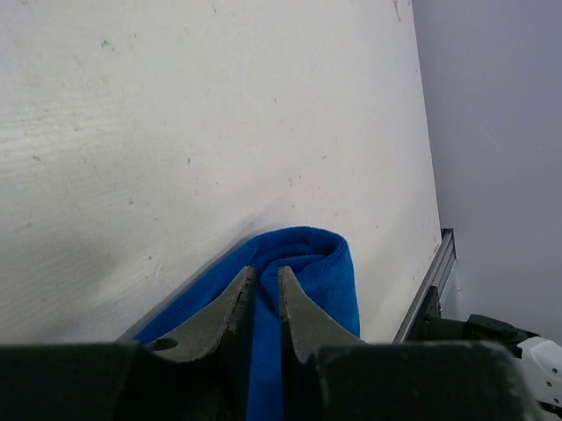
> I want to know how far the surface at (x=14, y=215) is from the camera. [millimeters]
133mm
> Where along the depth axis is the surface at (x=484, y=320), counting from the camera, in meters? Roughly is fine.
0.49m
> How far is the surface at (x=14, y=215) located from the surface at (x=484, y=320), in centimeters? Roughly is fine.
55cm
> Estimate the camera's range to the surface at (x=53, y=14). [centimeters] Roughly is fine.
15cm
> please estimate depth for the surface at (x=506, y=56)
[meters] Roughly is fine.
0.58m
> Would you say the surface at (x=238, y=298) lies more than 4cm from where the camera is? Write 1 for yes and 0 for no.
1
